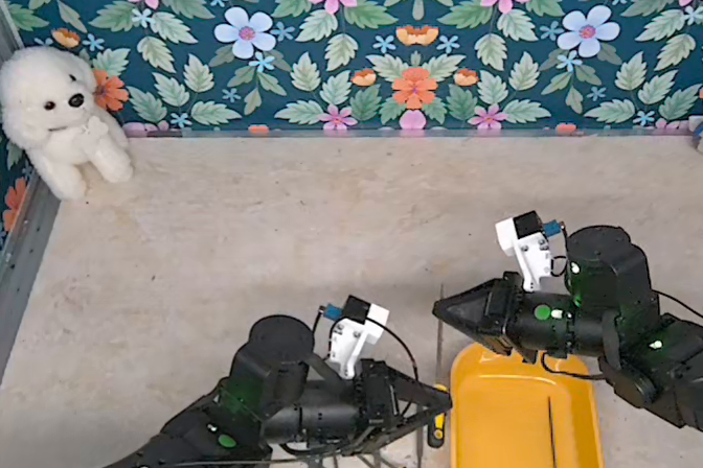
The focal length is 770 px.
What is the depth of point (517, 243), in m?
0.79
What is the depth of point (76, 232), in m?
1.12
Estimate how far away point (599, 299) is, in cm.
67.4
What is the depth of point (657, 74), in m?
1.18
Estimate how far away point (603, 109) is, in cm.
123.6
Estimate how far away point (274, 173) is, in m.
1.19
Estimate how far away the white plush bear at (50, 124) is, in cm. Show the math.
Physical size ≈ 12.6 cm
Edges: (10, 142), (91, 105)
Apparent size = sqrt((91 - 10)^2 + (142 - 105)^2) = 89 px
Distance from the camera = focal length * physical size / apparent size = 770 * 12.6 / 89 = 109.0 cm
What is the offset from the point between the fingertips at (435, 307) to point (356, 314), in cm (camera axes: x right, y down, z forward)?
-8.3, 0.1, -4.6
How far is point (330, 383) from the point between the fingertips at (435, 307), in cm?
19.0
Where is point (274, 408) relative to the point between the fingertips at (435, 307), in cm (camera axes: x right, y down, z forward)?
-15.0, 6.5, -16.0
